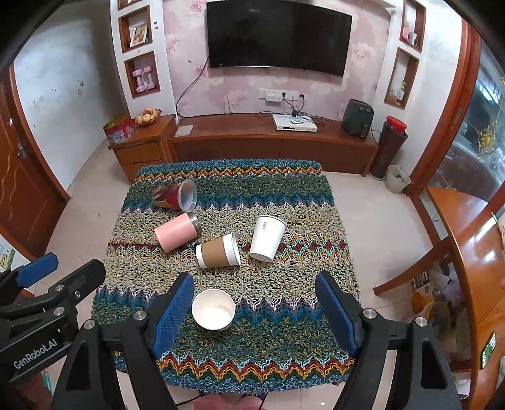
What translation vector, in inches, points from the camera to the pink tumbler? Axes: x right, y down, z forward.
(-6.2, 0.4, 16.3)

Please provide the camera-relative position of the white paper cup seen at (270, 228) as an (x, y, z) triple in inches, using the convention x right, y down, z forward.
(1.3, 0.5, 15.9)

